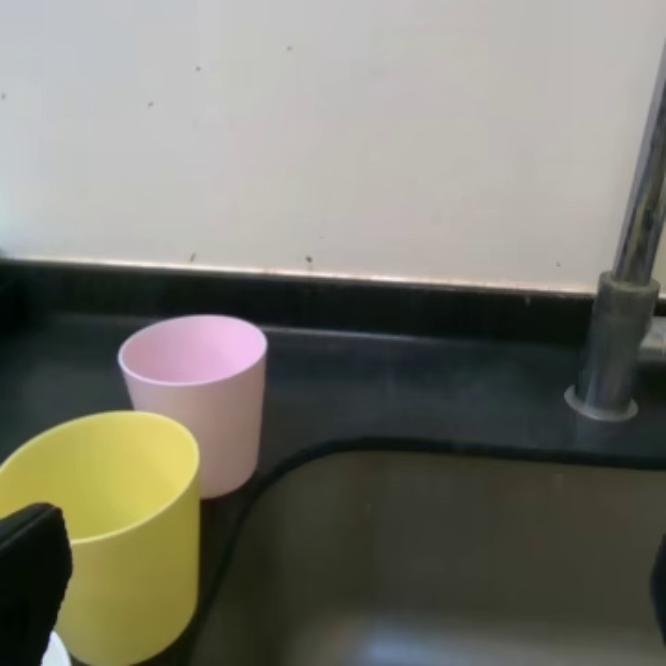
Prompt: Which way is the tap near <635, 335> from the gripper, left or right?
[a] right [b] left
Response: a

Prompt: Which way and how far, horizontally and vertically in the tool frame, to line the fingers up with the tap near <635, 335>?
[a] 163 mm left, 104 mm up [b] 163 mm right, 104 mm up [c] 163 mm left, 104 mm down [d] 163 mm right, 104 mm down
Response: d

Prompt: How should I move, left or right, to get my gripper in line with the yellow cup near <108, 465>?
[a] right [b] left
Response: b

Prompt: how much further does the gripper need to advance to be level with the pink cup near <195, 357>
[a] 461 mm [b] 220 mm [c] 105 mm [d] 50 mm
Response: b

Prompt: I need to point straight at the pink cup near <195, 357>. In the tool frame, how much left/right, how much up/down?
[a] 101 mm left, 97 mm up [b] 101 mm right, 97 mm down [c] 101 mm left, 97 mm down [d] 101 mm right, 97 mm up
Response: c

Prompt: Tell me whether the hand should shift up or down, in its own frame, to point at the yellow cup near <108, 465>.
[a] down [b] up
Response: a

